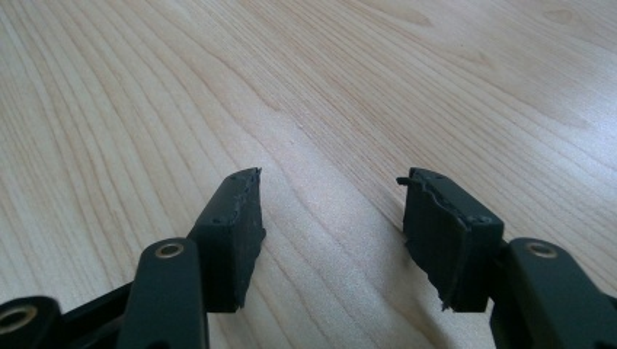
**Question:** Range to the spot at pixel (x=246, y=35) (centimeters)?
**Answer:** 15.8 centimeters

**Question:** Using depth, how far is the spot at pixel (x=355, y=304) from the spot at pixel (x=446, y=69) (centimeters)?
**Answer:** 11.4 centimeters

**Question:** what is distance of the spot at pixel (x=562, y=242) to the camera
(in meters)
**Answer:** 0.107 meters

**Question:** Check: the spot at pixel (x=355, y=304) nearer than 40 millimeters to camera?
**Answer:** no

